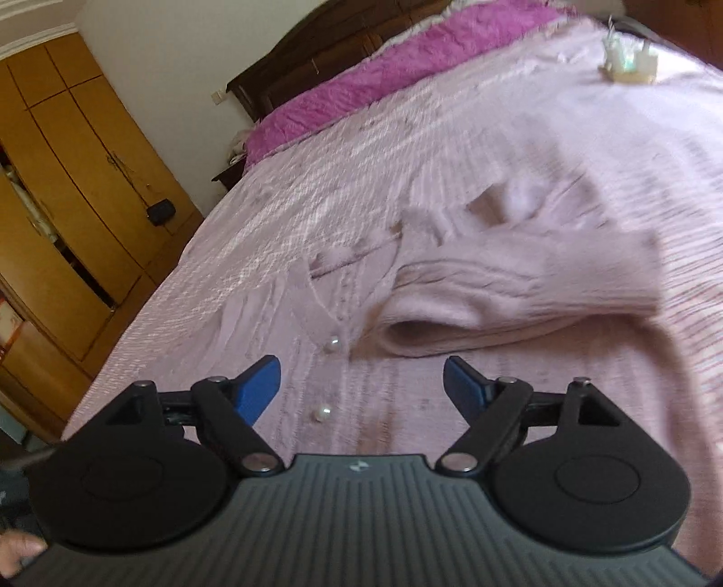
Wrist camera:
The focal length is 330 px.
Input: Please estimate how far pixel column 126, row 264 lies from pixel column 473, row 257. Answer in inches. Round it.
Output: Roughly 93 in in a straight line.
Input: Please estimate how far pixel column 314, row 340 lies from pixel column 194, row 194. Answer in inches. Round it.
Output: Roughly 108 in in a straight line.
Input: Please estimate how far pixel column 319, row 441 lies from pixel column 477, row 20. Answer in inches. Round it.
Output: Roughly 67 in in a straight line.
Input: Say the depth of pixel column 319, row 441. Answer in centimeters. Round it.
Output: Maybe 21 cm.
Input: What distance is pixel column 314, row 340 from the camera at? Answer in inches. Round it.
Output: It's about 12 in away.
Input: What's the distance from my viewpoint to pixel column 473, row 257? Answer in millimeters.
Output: Roughly 227 mm from the viewpoint.
